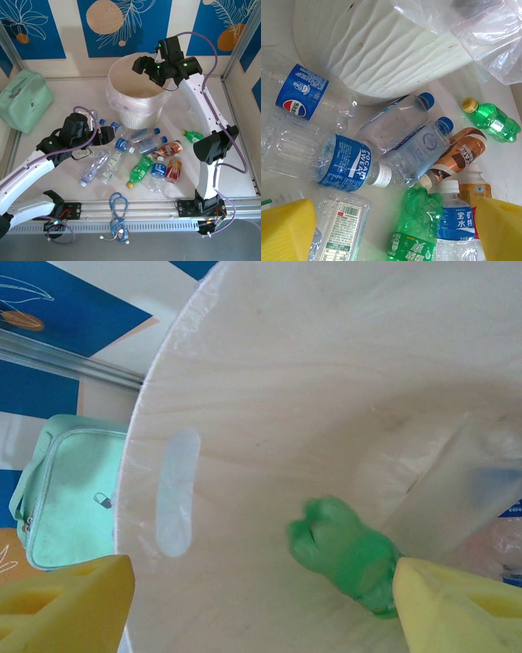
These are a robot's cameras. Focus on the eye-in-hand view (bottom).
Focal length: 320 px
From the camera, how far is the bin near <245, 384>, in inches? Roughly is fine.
Looks like 9 inches.
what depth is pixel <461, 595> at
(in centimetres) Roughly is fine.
Roughly 7 centimetres from the viewpoint.
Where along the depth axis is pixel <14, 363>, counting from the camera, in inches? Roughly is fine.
It's about 24 inches away.
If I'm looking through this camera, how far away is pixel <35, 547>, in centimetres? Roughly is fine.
The camera is 51 centimetres from pixel <35, 547>.
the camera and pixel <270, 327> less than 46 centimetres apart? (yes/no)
Yes.
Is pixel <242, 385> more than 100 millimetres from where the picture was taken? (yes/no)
Yes.
